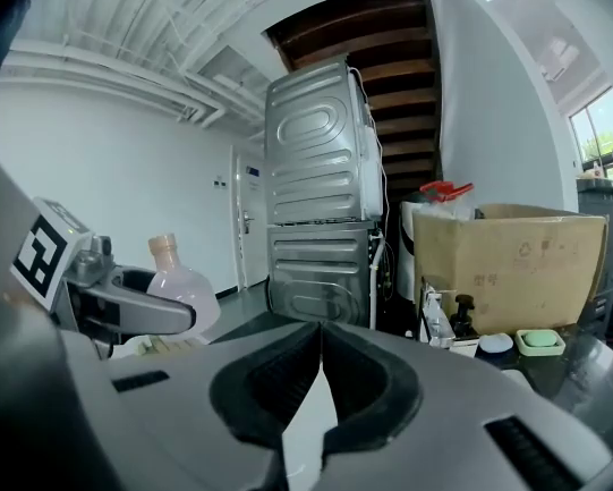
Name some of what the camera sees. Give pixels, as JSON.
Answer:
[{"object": "bottle", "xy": [181, 284]}]

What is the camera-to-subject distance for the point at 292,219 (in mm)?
781

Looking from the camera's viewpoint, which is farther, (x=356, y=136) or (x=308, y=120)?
(x=308, y=120)

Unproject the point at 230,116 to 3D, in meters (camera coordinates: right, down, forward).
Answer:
(-1.124, -1.825, 1.996)

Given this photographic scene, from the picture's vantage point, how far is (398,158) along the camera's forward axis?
1.68 m

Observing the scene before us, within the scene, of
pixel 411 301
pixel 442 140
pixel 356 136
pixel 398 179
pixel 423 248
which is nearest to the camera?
pixel 423 248

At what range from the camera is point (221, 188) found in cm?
212.3

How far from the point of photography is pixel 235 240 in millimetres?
2334

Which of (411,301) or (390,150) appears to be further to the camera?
(390,150)

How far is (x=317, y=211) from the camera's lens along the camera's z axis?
2.350 feet

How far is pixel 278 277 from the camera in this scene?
86.5 cm

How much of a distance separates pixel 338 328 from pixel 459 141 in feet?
6.42

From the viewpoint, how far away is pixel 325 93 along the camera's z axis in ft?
2.02

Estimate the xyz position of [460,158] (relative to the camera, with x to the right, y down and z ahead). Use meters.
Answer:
(1.426, -0.807, 1.119)

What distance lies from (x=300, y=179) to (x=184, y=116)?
1990 millimetres

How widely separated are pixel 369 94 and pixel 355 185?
4.468ft

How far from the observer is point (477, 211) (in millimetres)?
403

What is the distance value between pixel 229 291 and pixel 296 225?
6.402 feet
